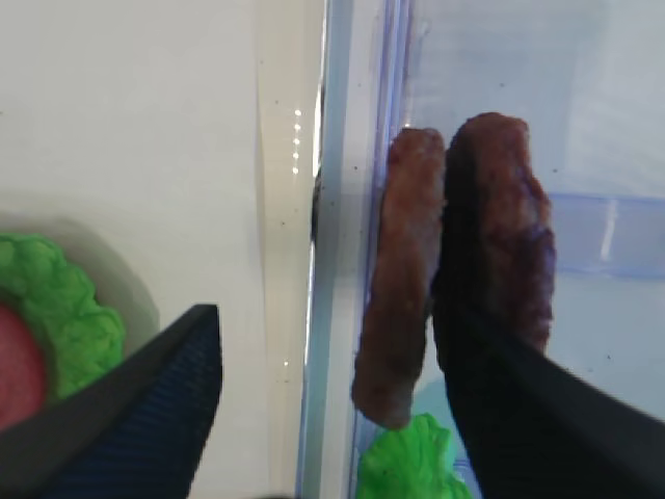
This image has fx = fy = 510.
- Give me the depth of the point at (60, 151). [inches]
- 8.1 in
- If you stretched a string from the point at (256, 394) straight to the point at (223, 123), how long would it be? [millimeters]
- 120 mm
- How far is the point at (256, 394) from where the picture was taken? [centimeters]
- 22.9 cm
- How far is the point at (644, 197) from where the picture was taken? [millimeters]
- 203 mm
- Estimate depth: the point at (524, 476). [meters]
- 0.080 m
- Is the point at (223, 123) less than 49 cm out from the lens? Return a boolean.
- True
